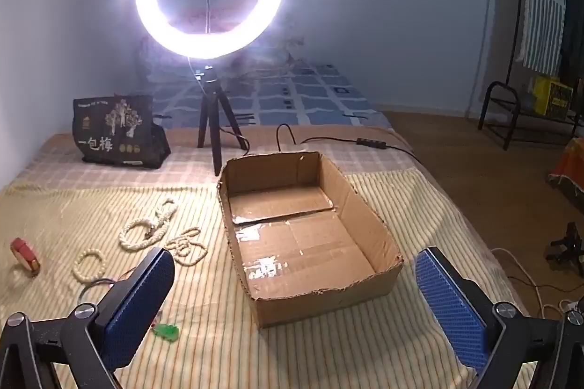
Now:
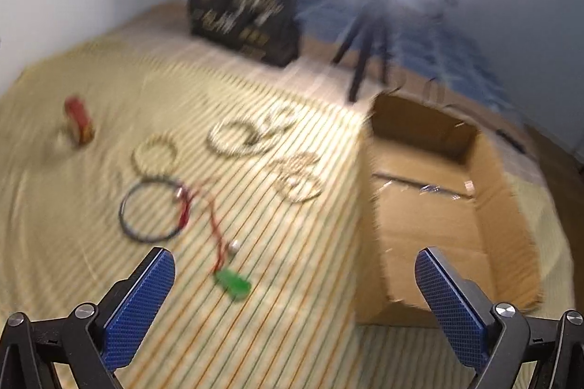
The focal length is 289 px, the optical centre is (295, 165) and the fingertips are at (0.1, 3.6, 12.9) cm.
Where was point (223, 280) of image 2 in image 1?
[159, 331]
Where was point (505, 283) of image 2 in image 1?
[377, 260]
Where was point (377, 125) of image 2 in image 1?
[233, 187]
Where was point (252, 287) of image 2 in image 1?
[180, 330]
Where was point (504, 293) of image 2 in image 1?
[379, 268]
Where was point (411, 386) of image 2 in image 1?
[323, 360]
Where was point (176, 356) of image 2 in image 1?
out of view
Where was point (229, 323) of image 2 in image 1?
[173, 357]
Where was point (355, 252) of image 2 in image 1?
[241, 284]
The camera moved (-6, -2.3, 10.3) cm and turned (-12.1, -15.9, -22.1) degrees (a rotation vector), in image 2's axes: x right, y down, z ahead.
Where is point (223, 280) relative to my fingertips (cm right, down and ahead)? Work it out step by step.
Same point in image 1: (159, 331)
Lens distortion: too large to triangulate
Estimated depth ≈ 21.0 cm
Right of the camera ≈ -5.6 cm
Down from the camera ≈ 9.0 cm
Offset = (right, down, depth) - fingertips = (-5.6, 9.0, 21.0) - (0.1, 3.6, 12.9) = (-5.7, 5.4, 8.1) cm
Between the fingers? no
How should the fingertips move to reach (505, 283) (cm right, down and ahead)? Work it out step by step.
Same point in image 1: (377, 260)
Lens distortion: too large to triangulate
Estimated depth ≈ 21.4 cm
Right of the camera ≈ 21.1 cm
Down from the camera ≈ 11.8 cm
Offset = (right, down, depth) - fingertips = (21.1, 11.8, 21.4) - (0.1, 3.6, 12.9) = (21.0, 8.2, 8.5) cm
Between the fingers? no
